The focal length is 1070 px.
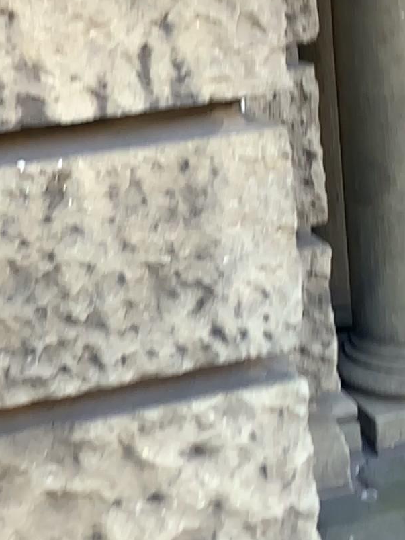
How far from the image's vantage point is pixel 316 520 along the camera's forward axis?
302 centimetres

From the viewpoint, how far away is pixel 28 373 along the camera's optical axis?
1964mm

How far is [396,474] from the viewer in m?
3.23

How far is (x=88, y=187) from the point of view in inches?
74.9

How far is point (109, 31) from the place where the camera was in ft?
6.02

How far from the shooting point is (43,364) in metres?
1.96

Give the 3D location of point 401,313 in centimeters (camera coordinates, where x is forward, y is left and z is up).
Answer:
(343, -63, -13)

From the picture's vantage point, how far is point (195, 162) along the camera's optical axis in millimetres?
1953

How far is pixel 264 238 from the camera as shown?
6.68 feet

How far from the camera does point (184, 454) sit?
2097 millimetres
